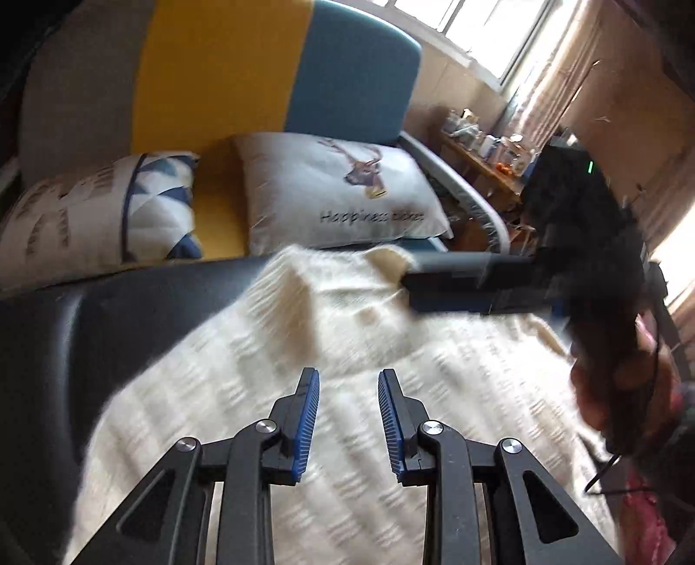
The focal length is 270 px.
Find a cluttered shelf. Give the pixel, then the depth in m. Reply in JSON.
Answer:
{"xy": [487, 148], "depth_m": 0.901}

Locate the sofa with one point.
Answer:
(217, 74)

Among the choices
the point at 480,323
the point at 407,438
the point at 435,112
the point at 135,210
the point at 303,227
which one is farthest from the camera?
the point at 435,112

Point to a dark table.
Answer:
(57, 339)

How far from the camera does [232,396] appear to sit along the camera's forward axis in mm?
130

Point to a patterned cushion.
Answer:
(100, 209)

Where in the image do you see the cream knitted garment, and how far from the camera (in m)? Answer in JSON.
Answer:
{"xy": [330, 383], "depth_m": 0.156}

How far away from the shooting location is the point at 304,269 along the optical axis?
0.20m

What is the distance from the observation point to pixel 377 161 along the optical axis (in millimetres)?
577

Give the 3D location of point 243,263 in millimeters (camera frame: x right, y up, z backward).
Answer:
(-86, 35, -210)

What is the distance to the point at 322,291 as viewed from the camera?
0.630 ft

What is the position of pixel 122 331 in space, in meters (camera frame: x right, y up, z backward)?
(-0.154, -0.017, -0.136)

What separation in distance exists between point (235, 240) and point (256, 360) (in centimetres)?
38.8

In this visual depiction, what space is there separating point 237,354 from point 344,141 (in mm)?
614

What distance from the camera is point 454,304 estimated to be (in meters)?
0.17

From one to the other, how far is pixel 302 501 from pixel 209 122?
2.245 feet

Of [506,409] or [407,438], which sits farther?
[506,409]

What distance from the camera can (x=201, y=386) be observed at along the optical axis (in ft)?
0.42

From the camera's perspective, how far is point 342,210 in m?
0.52

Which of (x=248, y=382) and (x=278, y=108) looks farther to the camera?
(x=278, y=108)

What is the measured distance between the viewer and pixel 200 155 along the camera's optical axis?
496 millimetres

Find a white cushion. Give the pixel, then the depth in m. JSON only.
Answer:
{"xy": [339, 191], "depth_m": 0.507}

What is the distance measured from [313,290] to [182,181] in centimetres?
43.2
